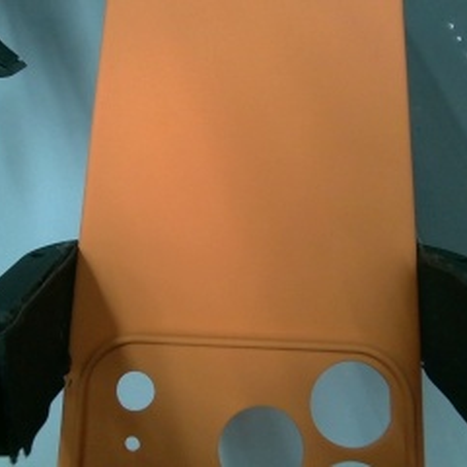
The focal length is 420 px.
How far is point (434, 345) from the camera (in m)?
0.079
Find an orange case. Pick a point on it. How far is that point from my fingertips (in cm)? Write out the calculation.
Where the fingertips would meet: pixel (233, 257), depth: about 11.2 cm
Orange case: pixel (248, 263), depth: about 8.2 cm
Ahead = object depth - fingertip depth = 8.2 - 11.2 = -3.0 cm
Right of the fingertips: about 0.0 cm
Down from the fingertips: about -0.1 cm
Straight-line distance = sqrt(ahead^2 + right^2 + down^2) = sqrt((-3.0)^2 + 0.0^2 + (-0.1)^2) = 3.0 cm
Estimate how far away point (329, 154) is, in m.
0.085
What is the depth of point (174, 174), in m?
0.085
